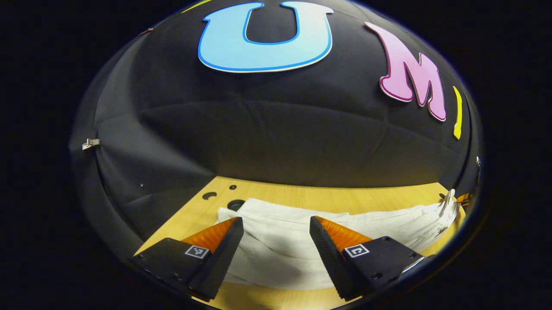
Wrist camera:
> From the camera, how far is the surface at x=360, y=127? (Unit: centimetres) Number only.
26.7
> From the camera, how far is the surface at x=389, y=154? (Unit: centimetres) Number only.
29.3
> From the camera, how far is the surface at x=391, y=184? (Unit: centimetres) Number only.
35.9
